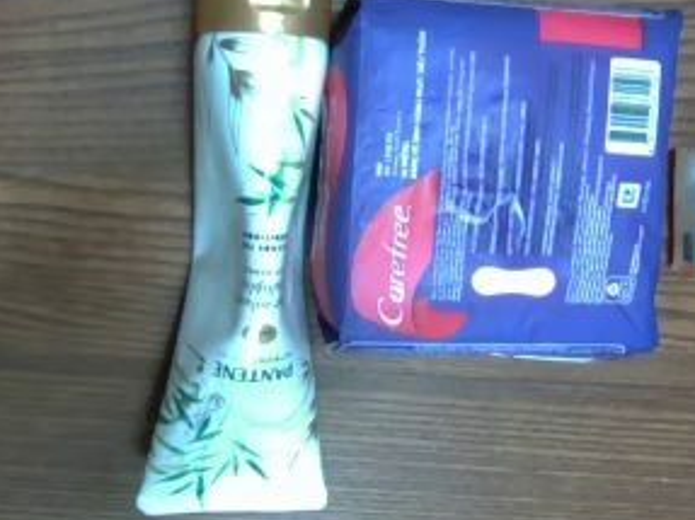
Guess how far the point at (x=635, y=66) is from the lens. The camera is 276 millimeters from the point at (x=635, y=66).
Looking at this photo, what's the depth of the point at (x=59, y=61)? I'd estimate 300 millimeters.
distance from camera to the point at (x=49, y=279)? That's 308 millimeters.
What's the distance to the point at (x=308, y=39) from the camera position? It's 273 millimeters away.
